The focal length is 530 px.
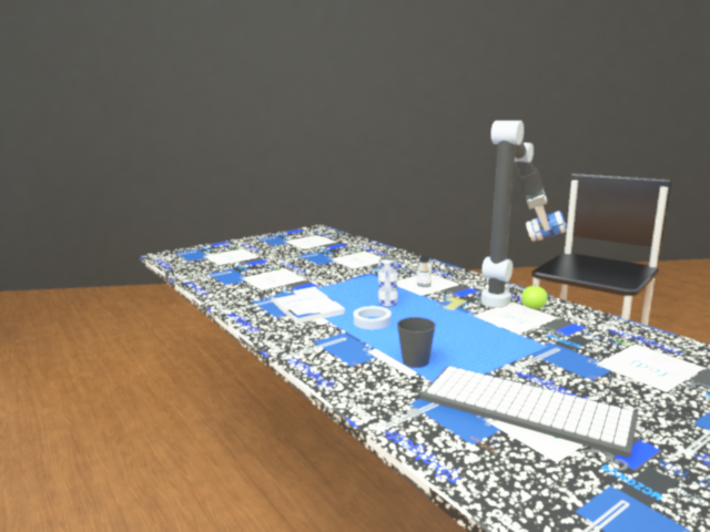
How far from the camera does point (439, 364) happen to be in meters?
1.151

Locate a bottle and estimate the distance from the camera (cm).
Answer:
[424,273], 161.5 cm

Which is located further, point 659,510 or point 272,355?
point 272,355

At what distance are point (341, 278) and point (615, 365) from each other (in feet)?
2.841

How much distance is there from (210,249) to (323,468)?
0.939m

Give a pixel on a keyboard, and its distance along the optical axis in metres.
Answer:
(536, 409), 0.946 metres

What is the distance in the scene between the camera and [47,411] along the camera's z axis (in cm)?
221.7

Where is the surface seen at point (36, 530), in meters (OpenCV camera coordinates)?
(-0.951, 0.789, 1.591)

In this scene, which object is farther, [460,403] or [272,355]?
[272,355]

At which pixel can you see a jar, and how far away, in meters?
[553, 225], 1.762 meters

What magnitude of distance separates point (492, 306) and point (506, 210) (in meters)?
0.265

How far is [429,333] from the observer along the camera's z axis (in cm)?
110.9

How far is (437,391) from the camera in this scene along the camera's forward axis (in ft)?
3.328

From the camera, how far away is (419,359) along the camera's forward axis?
1127 mm

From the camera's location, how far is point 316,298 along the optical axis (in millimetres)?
1516

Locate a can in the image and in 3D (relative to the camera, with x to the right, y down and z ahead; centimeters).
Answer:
(388, 280), at (9.2, 4.1, 145.3)

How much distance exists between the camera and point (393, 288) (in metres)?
1.462

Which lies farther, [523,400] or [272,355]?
[272,355]

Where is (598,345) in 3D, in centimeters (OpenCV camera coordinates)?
(55.9, 18.2, 122.5)

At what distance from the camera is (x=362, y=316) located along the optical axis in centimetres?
140.7

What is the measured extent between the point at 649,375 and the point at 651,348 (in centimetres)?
13.8
